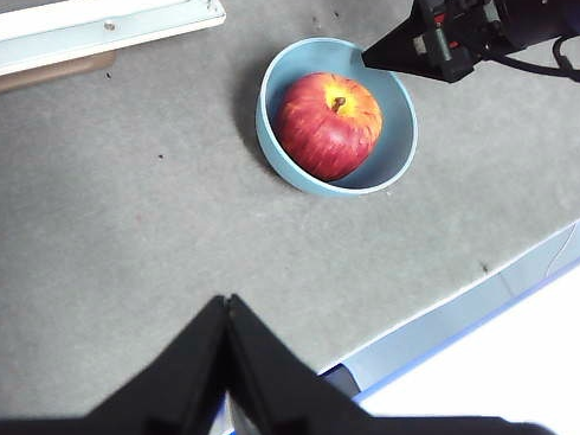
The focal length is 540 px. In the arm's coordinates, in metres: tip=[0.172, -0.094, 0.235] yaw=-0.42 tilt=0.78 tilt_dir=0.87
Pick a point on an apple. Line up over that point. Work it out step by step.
Apple: pixel (328, 125)
Going straight down, the gripper lands at: (131, 388)
Gap right in the picture ≈ 0.117 m
Gap up in the picture ≈ 0.166 m
Picture right, in the arm's axes = (cos(yaw), sin(yaw)) = (cos(-0.42), sin(-0.42)) = (0.913, -0.408)
Picture up, in the arm's axes = (-sin(yaw), cos(yaw)) = (0.408, 0.913)
Move = gap right × picture right + gap up × picture up = 0.117 × (0.913, -0.408) + 0.166 × (0.408, 0.913) = (0.175, 0.104) m
Goal = tip + move = (0.172, -0.094) + (0.175, 0.104) = (0.347, 0.010) m
Distance to move = √(0.175² + 0.104²) = 0.204 m
Lined up before the move (within 0.02 m)? 0.204 ≥ 0.02, so no
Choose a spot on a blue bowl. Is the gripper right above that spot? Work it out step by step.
Blue bowl: pixel (313, 55)
Going straight down, the gripper lands at: (131, 388)
Gap right in the picture ≈ 0.117 m
Gap up in the picture ≈ 0.234 m
Picture right, in the arm's axes = (cos(yaw), sin(yaw)) = (cos(-0.42), sin(-0.42)) = (0.913, -0.408)
Picture up, in the arm's axes = (-sin(yaw), cos(yaw)) = (0.408, 0.913)
Move = gap right × picture right + gap up × picture up = 0.117 × (0.913, -0.408) + 0.234 × (0.408, 0.913) = (0.202, 0.166) m
Goal = tip + move = (0.172, -0.094) + (0.202, 0.166) = (0.374, 0.072) m
Distance to move = √(0.202² + 0.166²) = 0.261 m
Lined up (within 0.02 m)? 0.261 ≥ 0.02, so no
